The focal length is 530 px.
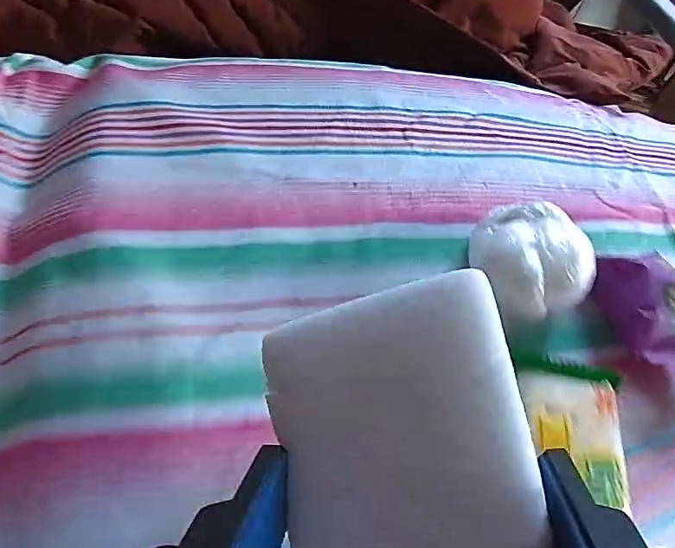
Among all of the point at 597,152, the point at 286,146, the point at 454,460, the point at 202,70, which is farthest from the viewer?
the point at 597,152

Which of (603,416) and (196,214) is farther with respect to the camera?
(196,214)

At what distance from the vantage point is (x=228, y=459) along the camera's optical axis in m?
0.14

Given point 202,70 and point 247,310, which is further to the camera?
point 202,70

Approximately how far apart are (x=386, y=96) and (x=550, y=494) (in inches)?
8.25

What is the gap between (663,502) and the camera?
0.530 feet

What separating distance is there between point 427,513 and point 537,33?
1.342ft

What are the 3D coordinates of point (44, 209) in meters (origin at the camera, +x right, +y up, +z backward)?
(-0.114, 0.027, -0.182)

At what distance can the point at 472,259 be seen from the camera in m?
0.18

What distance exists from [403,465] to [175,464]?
0.07 meters

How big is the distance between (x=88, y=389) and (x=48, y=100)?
5.89 inches

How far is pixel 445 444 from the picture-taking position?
10.1cm

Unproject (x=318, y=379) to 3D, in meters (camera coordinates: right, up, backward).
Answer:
(-0.004, -0.024, -0.118)

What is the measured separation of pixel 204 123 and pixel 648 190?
0.24 m

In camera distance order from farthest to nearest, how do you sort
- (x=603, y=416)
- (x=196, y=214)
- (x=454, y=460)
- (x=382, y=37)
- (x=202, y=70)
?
(x=382, y=37) → (x=202, y=70) → (x=196, y=214) → (x=603, y=416) → (x=454, y=460)

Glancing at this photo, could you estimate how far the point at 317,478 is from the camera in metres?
0.11

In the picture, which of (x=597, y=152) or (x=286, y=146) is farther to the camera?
(x=597, y=152)

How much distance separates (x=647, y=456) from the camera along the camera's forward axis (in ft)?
0.56

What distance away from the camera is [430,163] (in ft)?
0.76

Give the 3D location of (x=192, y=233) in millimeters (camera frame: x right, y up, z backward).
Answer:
(-52, 15, -184)

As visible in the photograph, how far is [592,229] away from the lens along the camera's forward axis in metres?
0.23

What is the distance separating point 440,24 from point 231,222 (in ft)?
0.70

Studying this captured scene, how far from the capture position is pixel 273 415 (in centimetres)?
12.2
